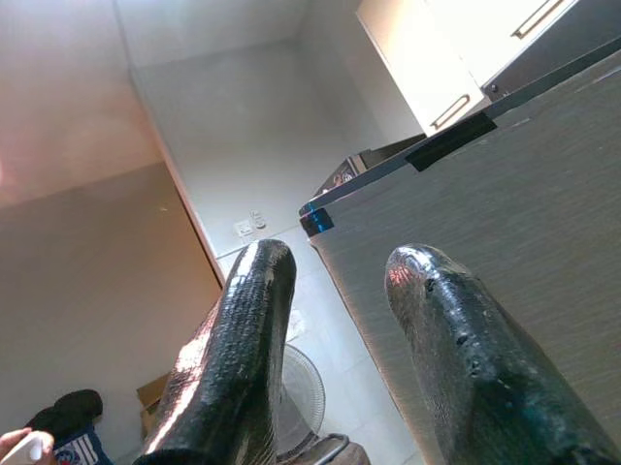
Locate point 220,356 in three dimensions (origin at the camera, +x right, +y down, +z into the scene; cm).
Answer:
(-1.4, 1.9, 6.0)

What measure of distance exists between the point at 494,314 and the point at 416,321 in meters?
0.021

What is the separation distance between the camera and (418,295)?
8.3 centimetres

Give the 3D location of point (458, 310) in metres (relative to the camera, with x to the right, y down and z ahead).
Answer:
(0.025, 0.014, 0.068)

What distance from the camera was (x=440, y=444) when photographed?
7.4 centimetres

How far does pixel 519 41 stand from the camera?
1.129m

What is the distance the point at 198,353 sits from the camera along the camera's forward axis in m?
0.061

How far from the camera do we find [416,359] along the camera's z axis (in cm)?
8.5

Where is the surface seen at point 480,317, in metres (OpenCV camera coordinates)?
(0.028, 0.015, 0.064)

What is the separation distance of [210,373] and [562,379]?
52 mm

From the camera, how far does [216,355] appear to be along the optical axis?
0.060 metres

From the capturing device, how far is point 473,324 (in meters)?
0.064

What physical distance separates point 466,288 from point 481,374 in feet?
0.054

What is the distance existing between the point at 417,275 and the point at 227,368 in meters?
0.045

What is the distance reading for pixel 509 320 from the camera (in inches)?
2.55

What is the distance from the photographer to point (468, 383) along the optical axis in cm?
6.1
